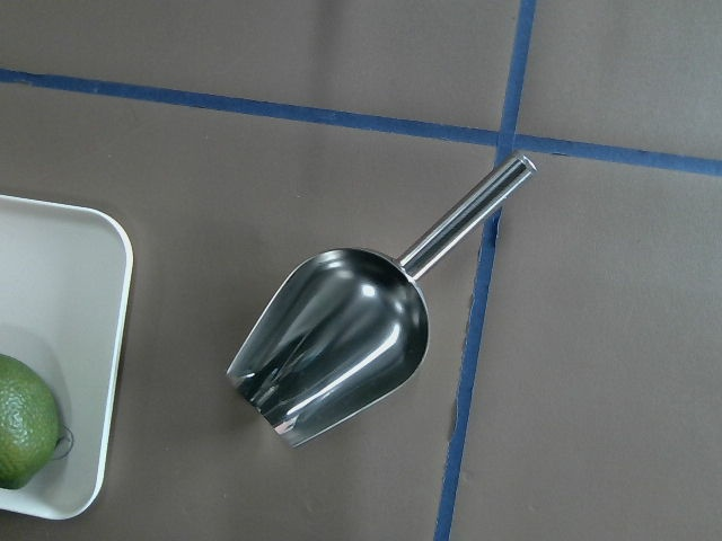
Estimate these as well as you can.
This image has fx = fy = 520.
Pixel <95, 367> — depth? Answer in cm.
Approximately 37 centimeters.
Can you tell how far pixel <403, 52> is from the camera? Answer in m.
I'd say 0.35 meters.
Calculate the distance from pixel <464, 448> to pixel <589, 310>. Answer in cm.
Best guess: 13 centimeters.
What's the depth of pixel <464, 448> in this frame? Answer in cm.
36 centimeters or so.
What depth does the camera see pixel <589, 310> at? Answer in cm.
35 centimeters or so.
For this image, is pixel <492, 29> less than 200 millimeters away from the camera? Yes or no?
No.
